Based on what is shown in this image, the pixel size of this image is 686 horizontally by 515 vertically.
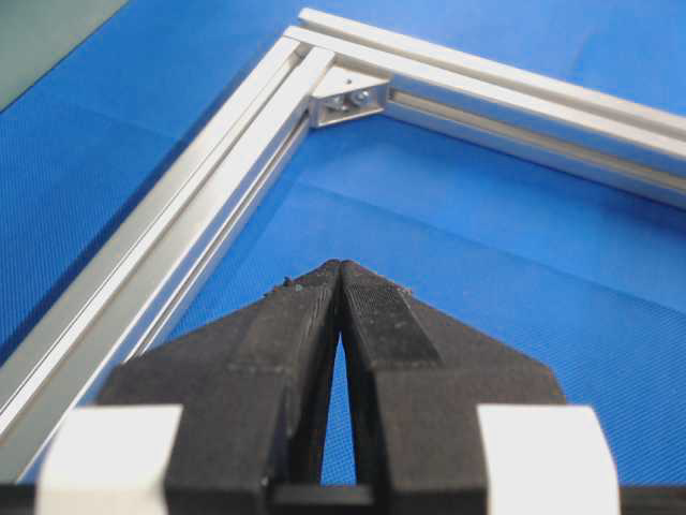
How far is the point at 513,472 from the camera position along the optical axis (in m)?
0.064

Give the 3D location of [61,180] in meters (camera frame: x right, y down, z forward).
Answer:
(-0.120, -0.032, 0.303)

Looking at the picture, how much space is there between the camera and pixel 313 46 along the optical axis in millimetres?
340

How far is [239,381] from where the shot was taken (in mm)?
76

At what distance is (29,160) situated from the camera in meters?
0.311

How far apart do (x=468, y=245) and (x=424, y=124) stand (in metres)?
0.078

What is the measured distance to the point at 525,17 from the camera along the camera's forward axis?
0.422m

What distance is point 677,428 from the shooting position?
9.36 inches

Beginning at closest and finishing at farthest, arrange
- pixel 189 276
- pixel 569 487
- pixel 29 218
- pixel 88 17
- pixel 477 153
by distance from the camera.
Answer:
pixel 569 487 < pixel 189 276 < pixel 29 218 < pixel 477 153 < pixel 88 17

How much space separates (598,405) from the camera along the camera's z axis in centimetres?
24.2

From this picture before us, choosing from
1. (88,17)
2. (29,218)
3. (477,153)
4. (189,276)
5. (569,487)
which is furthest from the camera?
(88,17)

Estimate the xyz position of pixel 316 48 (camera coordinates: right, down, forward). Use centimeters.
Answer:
(-0.7, -10.1, 33.9)

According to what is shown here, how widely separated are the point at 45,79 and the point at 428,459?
34.5 cm

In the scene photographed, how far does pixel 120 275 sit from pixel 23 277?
0.058 m

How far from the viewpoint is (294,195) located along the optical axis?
0.999 feet

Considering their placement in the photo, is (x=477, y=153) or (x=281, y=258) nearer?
(x=281, y=258)

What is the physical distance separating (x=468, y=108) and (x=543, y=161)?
1.72 inches

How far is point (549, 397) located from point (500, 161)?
0.876ft

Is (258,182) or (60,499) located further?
(258,182)

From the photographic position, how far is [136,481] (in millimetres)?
64

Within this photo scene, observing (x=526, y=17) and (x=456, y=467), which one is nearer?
(x=456, y=467)

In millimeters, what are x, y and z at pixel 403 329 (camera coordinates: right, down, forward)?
(10, 11, 97)
